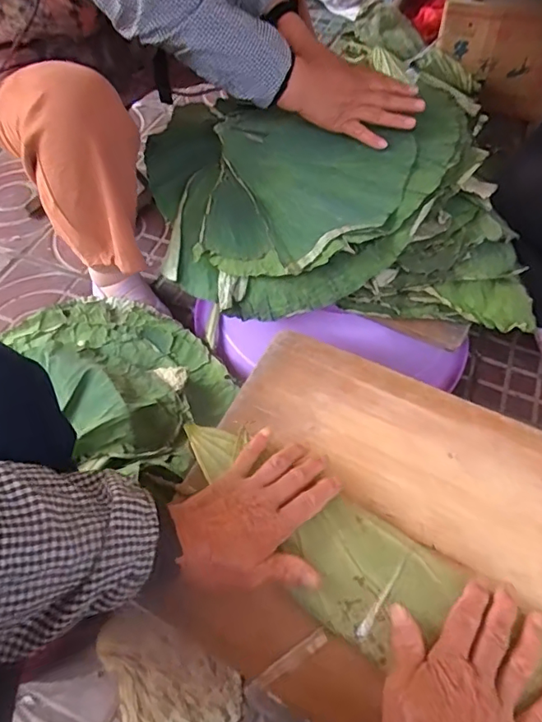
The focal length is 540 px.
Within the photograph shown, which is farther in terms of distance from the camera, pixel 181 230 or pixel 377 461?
pixel 181 230

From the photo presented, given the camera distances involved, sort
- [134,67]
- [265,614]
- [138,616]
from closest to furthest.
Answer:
[265,614] → [138,616] → [134,67]

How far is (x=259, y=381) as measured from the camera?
24.34 inches

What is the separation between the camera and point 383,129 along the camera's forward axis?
2.498ft

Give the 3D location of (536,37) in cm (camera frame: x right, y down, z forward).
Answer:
(63.1, -77.2, 125.0)

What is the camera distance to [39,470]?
0.397 meters

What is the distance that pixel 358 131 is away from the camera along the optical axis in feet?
2.498

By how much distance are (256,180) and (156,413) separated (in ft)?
1.224

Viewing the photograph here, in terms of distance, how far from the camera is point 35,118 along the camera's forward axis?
66.1 cm

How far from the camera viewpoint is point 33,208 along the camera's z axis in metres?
1.182

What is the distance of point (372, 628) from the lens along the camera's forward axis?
462 mm

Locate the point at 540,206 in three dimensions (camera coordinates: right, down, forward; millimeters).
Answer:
(377, -218, 761)

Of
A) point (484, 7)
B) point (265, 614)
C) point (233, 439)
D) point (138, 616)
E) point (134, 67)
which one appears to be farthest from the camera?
point (484, 7)

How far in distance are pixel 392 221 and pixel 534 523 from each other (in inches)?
15.22

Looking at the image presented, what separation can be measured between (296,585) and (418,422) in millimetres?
220

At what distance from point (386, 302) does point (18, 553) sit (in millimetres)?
545

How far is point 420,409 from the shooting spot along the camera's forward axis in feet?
1.992

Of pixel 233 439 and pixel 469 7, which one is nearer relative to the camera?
pixel 233 439

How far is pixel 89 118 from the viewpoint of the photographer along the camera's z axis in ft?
2.161

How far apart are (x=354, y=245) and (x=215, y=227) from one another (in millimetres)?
202

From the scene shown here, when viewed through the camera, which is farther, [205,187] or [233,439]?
[205,187]

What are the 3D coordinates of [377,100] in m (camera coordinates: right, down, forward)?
(0.154, -0.380, 0.762)

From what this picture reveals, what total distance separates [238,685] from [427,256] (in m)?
0.593
